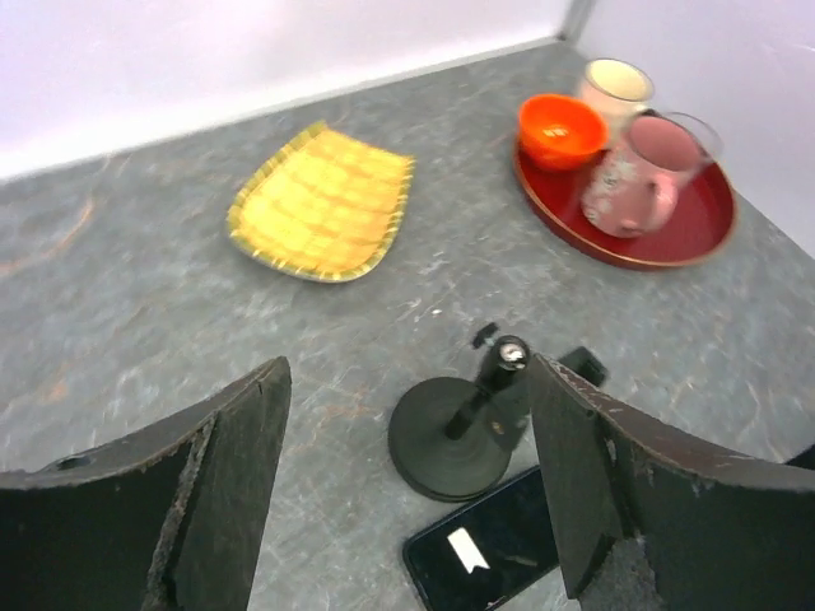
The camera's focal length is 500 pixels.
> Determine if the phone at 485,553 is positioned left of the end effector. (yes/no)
No
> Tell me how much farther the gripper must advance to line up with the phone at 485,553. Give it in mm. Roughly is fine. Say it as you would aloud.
Twenty-one millimetres
